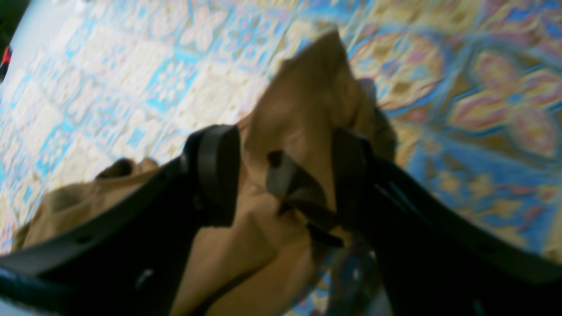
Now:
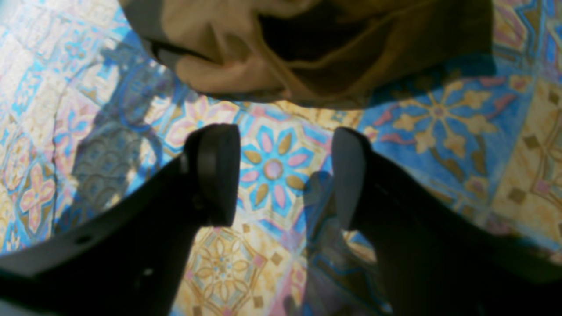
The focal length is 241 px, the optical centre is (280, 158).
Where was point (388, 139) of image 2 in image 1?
hidden
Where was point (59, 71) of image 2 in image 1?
[92, 138]
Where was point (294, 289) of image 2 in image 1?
out of view
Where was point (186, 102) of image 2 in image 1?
hidden
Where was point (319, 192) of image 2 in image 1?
[346, 295]
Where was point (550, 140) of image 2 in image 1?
out of view
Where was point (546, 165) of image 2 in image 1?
out of view
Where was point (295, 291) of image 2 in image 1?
out of view
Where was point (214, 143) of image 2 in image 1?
on the gripper
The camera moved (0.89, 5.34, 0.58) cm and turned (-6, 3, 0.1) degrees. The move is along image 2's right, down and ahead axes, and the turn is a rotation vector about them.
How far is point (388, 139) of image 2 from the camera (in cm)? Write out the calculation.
Same point in image 1: hidden, so can't triangulate
Depth ≈ 16.6 cm
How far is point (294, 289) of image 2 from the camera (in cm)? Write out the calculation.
Same point in image 1: out of view, so can't triangulate
Depth ≈ 16.5 cm
